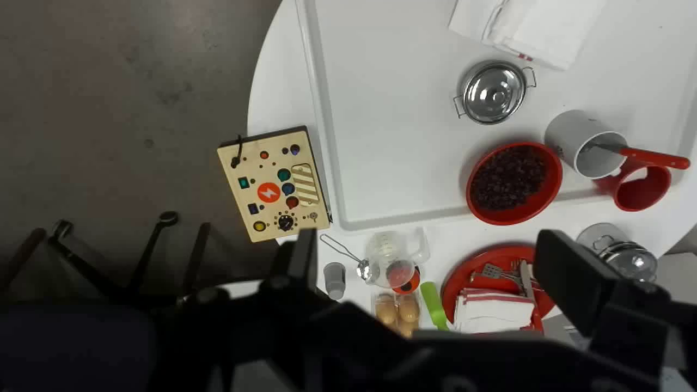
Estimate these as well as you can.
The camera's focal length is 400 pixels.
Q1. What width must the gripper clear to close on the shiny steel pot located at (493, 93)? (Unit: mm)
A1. Roughly 101 millimeters

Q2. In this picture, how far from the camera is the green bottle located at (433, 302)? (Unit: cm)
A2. Roughly 81.6 centimeters

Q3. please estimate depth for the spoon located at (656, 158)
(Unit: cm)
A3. Roughly 57.0 centimeters

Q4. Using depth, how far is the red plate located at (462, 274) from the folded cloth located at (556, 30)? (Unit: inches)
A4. Roughly 18.7 inches

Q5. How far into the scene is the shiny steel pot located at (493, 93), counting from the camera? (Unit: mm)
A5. Roughly 618 millimeters

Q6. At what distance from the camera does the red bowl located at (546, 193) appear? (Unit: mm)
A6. Roughly 699 millimeters

